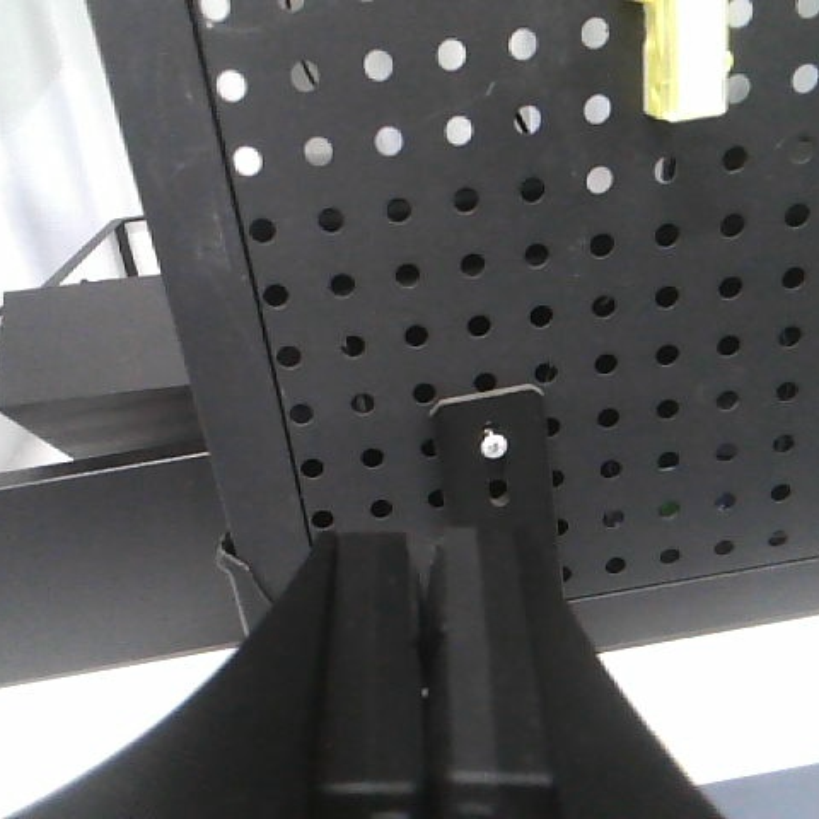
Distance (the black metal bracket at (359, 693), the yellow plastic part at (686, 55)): 149 millimeters
